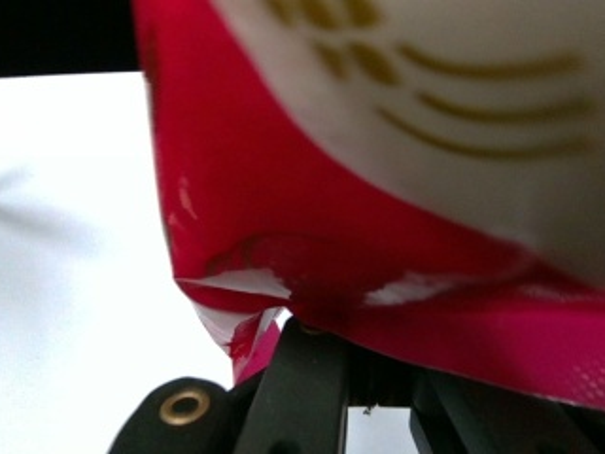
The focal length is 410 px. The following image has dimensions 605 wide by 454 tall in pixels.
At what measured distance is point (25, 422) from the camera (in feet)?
0.526

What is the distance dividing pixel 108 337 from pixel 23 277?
60 mm

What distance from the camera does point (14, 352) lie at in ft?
0.591

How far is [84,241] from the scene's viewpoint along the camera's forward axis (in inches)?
9.08

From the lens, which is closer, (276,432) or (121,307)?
(276,432)

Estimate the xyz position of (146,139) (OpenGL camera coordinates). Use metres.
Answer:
(-0.116, 0.066, -0.311)

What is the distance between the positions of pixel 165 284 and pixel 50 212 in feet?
0.294

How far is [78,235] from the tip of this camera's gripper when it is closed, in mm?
184

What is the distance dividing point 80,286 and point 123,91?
215 mm

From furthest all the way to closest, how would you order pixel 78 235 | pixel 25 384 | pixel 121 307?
pixel 78 235
pixel 121 307
pixel 25 384

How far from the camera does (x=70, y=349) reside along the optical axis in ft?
0.604

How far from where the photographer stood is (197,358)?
7.37 inches

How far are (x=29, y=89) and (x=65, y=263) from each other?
0.678 feet

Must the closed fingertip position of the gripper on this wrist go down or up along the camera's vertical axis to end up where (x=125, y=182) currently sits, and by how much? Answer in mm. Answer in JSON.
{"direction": "up", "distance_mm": 35}

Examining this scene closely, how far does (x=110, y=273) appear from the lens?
0.217 meters

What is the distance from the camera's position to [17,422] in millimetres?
160

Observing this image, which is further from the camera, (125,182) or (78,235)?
(125,182)

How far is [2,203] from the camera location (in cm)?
24.6

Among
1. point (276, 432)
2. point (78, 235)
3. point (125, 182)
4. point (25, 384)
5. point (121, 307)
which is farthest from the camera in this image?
point (125, 182)

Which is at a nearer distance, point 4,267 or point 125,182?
point 4,267

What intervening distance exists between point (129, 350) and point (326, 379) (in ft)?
0.494

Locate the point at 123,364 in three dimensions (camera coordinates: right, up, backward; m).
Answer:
(-0.078, -0.060, -0.181)

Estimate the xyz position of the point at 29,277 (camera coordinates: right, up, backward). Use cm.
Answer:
(-13.6, -2.5, -21.0)

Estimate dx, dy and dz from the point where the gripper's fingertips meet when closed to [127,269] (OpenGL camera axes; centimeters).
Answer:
(-10.5, -1.6, -10.8)

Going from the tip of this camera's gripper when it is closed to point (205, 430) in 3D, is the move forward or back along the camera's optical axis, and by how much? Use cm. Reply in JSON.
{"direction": "back", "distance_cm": 5.5}

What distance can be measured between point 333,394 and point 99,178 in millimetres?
257

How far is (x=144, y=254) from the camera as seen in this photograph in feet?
0.750
